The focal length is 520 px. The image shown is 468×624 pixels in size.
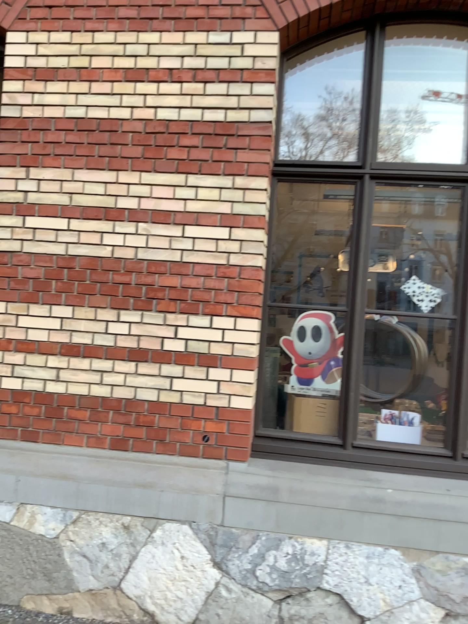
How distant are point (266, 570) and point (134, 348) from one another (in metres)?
1.34

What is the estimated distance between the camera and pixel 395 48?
3.71 m

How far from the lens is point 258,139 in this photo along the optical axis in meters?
2.81

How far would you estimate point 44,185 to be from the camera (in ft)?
9.63

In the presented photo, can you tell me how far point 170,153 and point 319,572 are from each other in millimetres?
2328

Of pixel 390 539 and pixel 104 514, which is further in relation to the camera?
pixel 104 514

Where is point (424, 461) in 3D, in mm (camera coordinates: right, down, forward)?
(1053, 857, 2846)

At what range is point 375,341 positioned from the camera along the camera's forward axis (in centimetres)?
300

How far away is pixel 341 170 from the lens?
2979mm

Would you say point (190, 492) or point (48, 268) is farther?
point (48, 268)

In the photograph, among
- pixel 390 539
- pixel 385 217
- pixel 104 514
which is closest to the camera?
pixel 390 539

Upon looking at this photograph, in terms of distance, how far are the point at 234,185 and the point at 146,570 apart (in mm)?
2097

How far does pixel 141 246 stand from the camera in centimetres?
285

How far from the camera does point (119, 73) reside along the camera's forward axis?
2885 mm

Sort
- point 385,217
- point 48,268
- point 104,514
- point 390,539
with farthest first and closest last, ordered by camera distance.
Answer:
point 385,217 → point 48,268 → point 104,514 → point 390,539

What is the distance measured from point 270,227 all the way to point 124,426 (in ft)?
4.57

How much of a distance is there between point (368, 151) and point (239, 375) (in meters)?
1.51

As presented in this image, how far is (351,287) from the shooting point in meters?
2.97

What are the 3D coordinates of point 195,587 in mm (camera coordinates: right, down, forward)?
(-197, 1462, 2676)

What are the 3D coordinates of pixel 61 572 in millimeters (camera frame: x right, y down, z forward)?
(-925, 1438, 2775)

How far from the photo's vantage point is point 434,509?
2.56 m

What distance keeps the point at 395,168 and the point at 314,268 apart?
2.36 ft
